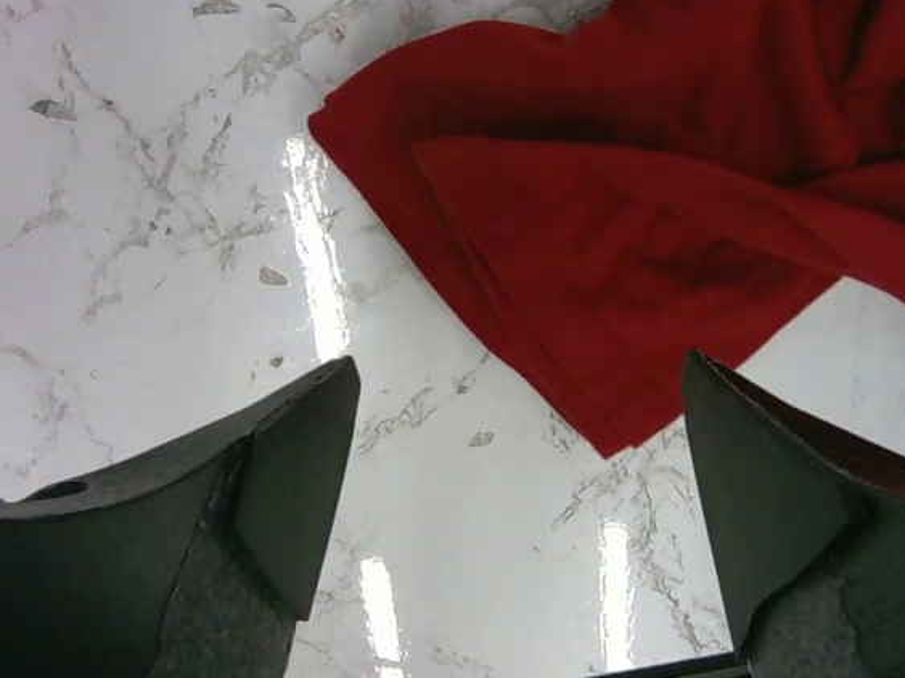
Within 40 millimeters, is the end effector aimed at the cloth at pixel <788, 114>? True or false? false
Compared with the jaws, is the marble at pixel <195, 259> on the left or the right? left
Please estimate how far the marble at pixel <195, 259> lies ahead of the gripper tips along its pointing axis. 72 millimeters
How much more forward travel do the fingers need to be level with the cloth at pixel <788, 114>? 114 millimeters
